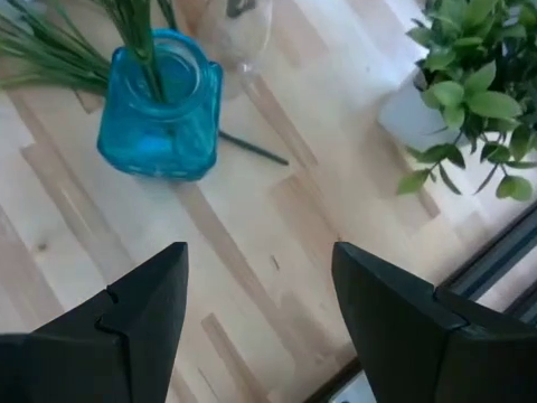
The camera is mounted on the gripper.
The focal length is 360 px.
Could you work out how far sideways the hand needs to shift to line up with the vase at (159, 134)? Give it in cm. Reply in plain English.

Lining my fingers up with the vase at (159, 134) takes a sideways move of 5.3 centimetres left.

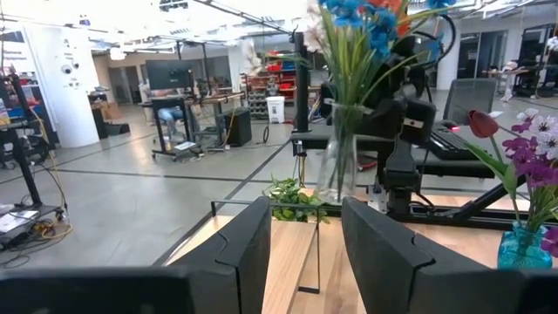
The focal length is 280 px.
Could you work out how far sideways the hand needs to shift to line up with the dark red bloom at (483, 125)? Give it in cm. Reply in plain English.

Lining my fingers up with the dark red bloom at (483, 125) takes a sideways move of 29.5 centimetres right.

